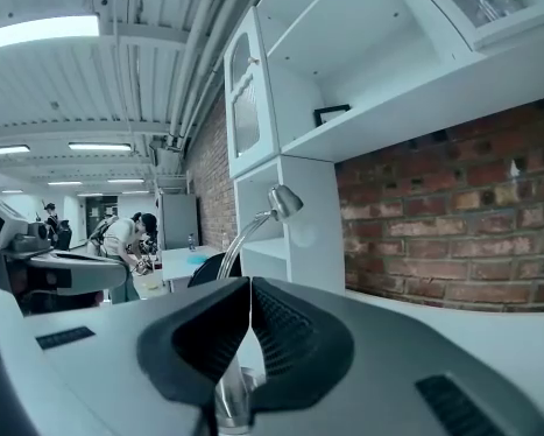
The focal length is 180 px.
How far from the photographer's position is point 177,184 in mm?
2994

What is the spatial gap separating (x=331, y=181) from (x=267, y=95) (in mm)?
313

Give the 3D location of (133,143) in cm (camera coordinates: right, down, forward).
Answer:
(-260.5, -133.9, 253.7)

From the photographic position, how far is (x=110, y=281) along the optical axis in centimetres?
12.2

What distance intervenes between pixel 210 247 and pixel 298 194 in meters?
1.890

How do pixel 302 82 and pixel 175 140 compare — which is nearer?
pixel 302 82

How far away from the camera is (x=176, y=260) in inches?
55.65

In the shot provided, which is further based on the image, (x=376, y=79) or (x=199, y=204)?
(x=199, y=204)

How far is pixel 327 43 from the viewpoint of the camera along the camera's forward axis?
1.156 ft

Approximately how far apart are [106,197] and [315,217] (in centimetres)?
465.5

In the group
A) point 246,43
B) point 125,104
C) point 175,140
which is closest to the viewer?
point 246,43

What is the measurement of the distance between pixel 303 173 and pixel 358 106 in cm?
23.1

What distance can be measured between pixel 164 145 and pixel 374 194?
146.67 inches

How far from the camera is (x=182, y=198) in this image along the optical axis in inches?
91.18

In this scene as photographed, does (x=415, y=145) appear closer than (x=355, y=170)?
Yes

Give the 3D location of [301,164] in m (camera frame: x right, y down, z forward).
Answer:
(0.079, -0.139, 0.451)

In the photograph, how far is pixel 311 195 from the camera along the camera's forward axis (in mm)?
468

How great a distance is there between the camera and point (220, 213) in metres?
1.733

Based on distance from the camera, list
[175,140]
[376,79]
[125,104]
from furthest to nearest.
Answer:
[175,140] → [125,104] → [376,79]

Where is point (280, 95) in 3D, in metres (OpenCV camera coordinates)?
(0.029, -0.341, 0.422)

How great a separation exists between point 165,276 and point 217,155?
50.23 inches

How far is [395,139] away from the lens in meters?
0.362

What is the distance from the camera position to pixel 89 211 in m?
2.797
